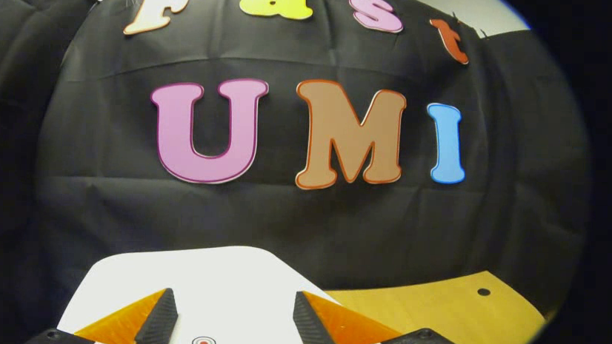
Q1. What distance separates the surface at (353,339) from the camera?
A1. Looks like 0.082 m.

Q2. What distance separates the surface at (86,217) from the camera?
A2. Looks like 0.444 m.

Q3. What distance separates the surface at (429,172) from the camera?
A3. Looks like 0.641 m.

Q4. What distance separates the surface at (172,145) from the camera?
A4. Looks like 0.512 m.

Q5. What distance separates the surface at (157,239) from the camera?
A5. Looks like 0.519 m.

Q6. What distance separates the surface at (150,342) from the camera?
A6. Looks like 0.064 m.

